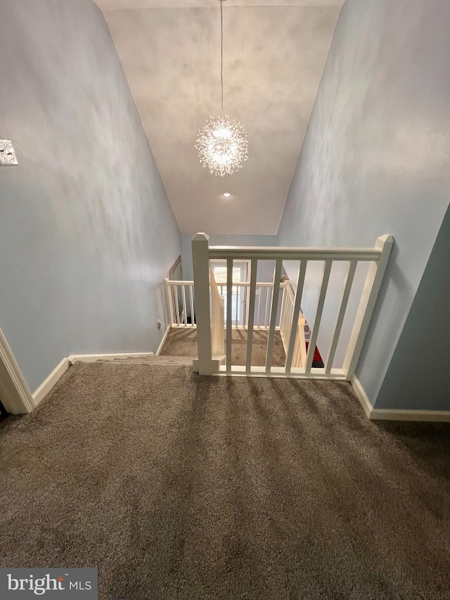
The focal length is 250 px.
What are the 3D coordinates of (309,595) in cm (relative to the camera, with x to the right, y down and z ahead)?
(28, 99, 83)

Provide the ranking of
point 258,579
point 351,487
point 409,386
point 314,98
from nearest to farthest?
point 258,579
point 351,487
point 409,386
point 314,98

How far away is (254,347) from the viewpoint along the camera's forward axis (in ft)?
13.4

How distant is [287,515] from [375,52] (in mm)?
2446

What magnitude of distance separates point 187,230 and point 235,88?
11.4 ft

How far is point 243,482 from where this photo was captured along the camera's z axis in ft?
3.70

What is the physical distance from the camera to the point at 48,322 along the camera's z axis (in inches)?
60.7

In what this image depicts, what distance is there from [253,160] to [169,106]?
1370 millimetres

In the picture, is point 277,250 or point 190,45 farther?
point 190,45

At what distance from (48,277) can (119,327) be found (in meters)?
1.16

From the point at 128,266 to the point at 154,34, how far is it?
226cm

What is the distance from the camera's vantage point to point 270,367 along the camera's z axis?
171 cm

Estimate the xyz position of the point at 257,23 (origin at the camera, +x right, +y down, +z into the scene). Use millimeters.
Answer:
(301, -2541, 2275)

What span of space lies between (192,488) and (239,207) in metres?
4.82

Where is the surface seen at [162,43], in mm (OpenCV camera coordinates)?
(-617, -2515, 2426)

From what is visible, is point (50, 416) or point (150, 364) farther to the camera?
point (150, 364)

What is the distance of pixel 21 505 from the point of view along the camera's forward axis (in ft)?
3.39

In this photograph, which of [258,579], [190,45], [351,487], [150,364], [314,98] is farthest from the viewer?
[314,98]

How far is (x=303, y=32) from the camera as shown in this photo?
7.63ft

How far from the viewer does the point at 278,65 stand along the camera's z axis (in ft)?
8.50

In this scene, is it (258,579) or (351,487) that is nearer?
(258,579)

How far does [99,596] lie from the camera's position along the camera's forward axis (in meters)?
0.82

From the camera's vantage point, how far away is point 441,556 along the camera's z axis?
93 cm
